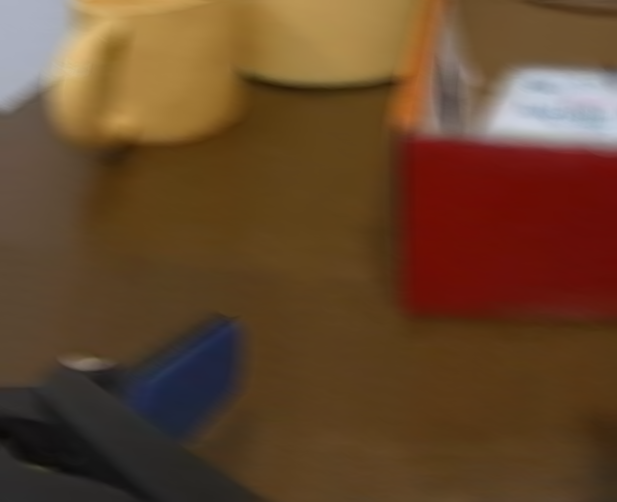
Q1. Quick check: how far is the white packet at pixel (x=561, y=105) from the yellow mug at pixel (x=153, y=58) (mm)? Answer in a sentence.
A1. It comes to 204 millimeters.

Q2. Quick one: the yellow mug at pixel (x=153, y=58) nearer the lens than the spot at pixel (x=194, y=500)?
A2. no

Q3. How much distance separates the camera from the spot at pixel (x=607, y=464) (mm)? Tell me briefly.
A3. 183 millimeters, roughly.

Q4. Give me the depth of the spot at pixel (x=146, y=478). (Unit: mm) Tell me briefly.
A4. 77 millimeters, roughly.

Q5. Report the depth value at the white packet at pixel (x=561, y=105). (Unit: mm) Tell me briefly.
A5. Roughly 259 millimeters.

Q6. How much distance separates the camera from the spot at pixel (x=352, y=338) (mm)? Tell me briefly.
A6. Roughly 241 millimeters from the viewpoint.

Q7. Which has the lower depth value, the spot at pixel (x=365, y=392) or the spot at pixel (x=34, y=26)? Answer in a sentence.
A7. The closer one is the spot at pixel (x=365, y=392).

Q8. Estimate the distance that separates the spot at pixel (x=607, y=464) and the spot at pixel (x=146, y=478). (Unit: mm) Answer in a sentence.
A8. It comes to 150 millimeters.

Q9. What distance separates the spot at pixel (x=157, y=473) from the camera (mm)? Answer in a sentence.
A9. It's 78 millimeters away.

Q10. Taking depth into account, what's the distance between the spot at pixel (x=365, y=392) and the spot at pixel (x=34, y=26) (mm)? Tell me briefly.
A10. Somewhere around 710 millimeters.

